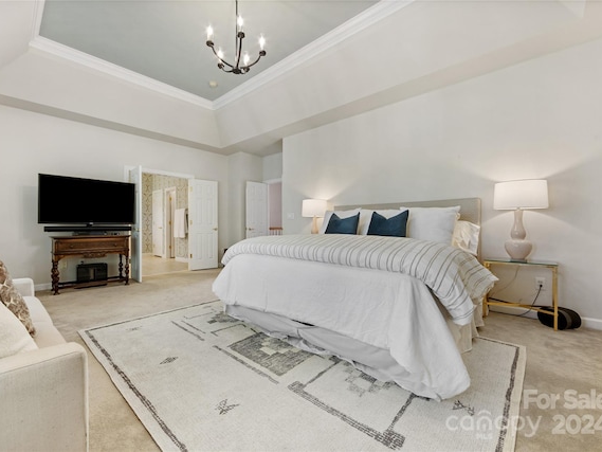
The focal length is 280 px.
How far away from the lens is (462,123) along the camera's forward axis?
3408 mm

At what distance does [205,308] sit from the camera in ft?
10.00

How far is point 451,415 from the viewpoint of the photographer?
140cm

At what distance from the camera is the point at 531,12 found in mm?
2473

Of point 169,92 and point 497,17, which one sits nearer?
point 497,17

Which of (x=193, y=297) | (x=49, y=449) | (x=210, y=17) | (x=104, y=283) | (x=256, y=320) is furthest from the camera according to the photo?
(x=104, y=283)

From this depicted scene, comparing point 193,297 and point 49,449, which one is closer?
point 49,449

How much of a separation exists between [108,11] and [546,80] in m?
4.58

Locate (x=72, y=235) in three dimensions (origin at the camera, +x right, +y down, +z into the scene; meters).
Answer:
(-3.48, 0.14, 4.12)

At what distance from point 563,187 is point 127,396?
4038 mm

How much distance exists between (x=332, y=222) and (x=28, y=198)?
444cm

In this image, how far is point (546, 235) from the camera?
9.56 ft

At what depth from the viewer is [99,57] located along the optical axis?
3.73 m

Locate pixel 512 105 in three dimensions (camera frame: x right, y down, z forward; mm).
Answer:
(2314, -1323, 3091)

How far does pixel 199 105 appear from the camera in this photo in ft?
16.6

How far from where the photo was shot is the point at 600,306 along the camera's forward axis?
8.72ft

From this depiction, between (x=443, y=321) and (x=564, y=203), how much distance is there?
2413 millimetres

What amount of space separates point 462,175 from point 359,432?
314 centimetres

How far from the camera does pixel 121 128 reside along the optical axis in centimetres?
466

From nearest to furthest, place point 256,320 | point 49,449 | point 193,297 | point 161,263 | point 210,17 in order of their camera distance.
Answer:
point 49,449
point 256,320
point 210,17
point 193,297
point 161,263

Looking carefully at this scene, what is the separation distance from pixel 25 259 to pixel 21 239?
30 cm

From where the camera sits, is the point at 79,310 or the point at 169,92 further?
the point at 169,92

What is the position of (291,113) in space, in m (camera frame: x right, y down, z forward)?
(-0.16, -1.80, 4.44)
